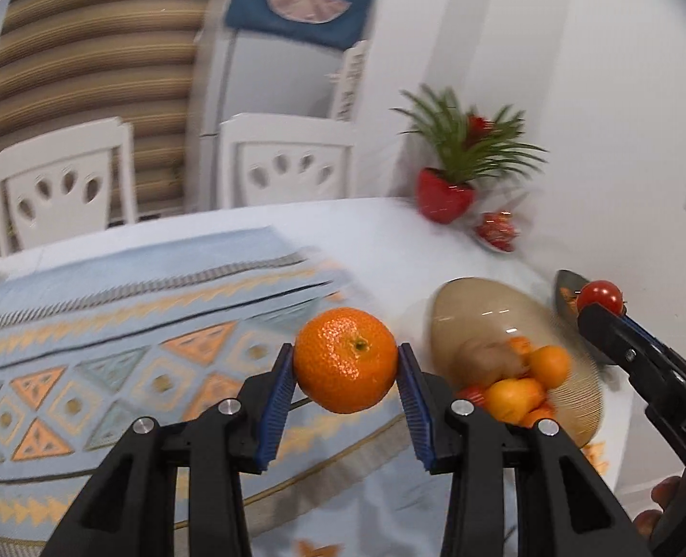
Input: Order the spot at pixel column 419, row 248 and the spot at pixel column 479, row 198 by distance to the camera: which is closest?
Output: The spot at pixel column 419, row 248.
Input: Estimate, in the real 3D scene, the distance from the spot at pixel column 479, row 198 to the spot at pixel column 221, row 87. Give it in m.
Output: Roughly 0.916 m.
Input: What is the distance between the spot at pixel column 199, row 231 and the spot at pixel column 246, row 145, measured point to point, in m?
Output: Roughly 0.243 m.
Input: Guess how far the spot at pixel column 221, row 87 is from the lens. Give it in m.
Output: Roughly 0.807 m.
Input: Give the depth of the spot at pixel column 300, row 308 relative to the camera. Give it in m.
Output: Roughly 0.342 m.
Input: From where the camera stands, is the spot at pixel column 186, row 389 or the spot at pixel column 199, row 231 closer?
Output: The spot at pixel column 186, row 389.
